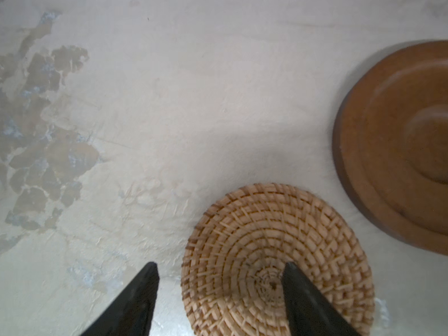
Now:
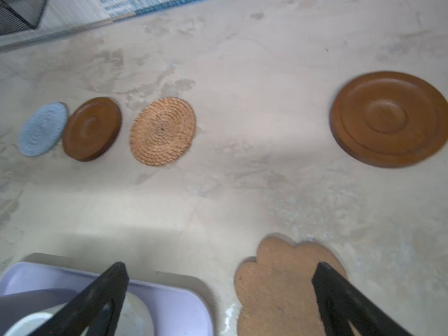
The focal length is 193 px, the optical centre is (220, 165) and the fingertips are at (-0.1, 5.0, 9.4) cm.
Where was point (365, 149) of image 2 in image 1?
[402, 220]
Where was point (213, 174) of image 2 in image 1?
[119, 247]
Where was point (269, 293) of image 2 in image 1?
out of view
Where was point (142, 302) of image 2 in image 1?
out of view
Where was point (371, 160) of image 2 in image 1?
[413, 241]
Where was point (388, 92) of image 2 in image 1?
out of view
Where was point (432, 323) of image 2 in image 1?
out of view
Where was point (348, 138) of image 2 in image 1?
[370, 193]
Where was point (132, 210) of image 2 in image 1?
out of view
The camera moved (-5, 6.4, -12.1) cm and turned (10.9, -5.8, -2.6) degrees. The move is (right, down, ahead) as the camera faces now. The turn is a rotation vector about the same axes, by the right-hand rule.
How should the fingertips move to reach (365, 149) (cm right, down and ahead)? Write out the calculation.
Match in image 1: (402, 220)
Lens distortion: small
Without the rotation = (402, 220) rotated by (-10.9, 5.8, 2.6) degrees = (458, 283)
Shift in y = 283 - 149 = 134 px
Pixels from centre = 283 - 165 = 118 px
Depth = (focal length * move down - pixels from centre * move ahead) / shift = (193 * 6.4 - 118 * (-12.1)) / 134 = (1235.2 - (-1427.8)) / 134 = 2663 / 134 = 19.9 cm
Right of the camera = (x - centre x) * depth / focal length = (365 - 220) * 19.9 / 193 = 15.0 cm
Down from the camera = (y - centre y) * depth / focal length = (149 - 165) * 19.9 / 193 = -1.6 cm
From the fingertips = (right, down, depth) - fingertips = (15.0, -1.6, 19.9) - (-0.1, 5.0, 9.4) = (15.1, -6.6, 10.5) cm
Between the fingers? no
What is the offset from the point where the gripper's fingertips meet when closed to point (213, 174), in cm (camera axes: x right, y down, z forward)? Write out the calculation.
Match in image 1: (119, 247)
Lens distortion: small
Without the rotation = (119, 247) rotated by (-10.9, 5.8, 2.6) degrees = (129, 284)
Shift in y = 284 - 174 = 110 px
Pixels from centre = 284 - 165 = 119 px
Depth = (focal length * move down - pixels from centre * move ahead) / shift = (193 * 6.4 - 119 * (-12.1)) / 110 = (1235.2 - (-1439.9)) / 110 = 2675.1 / 110 = 24.3 cm
Right of the camera = (x - centre x) * depth / focal length = (213 - 220) * 24.3 / 193 = -0.9 cm
Down from the camera = (y - centre y) * depth / focal length = (174 - 165) * 24.3 / 193 = 1.1 cm
From the fingertips = (right, down, depth) - fingertips = (-0.9, 1.1, 24.3) - (-0.1, 5.0, 9.4) = (-0.8, -3.9, 14.9) cm
Between the fingers? no
